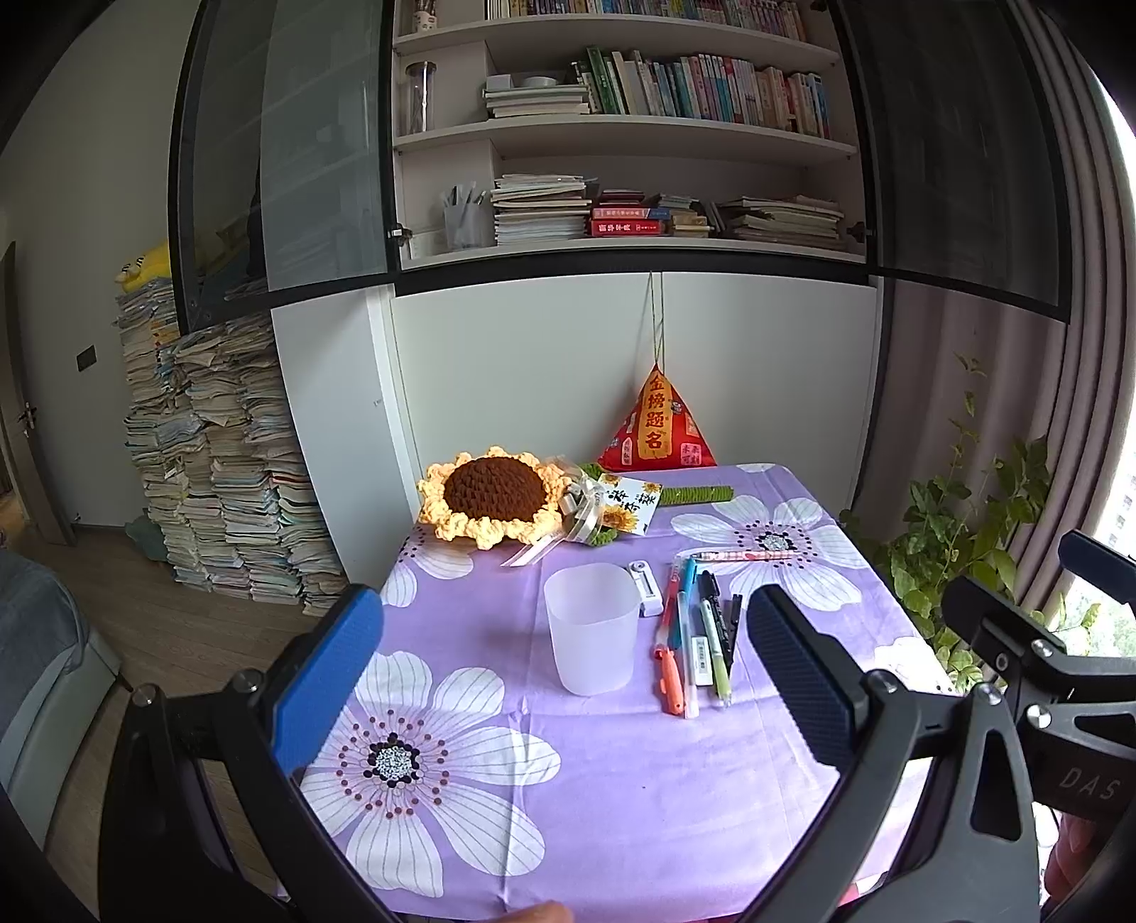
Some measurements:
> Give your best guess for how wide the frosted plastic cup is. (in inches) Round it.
approximately 3 in
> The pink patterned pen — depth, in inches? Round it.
approximately 19 in
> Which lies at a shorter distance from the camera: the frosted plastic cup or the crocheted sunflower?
the frosted plastic cup
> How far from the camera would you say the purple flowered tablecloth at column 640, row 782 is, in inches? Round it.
approximately 10 in
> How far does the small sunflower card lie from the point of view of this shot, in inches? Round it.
approximately 22 in
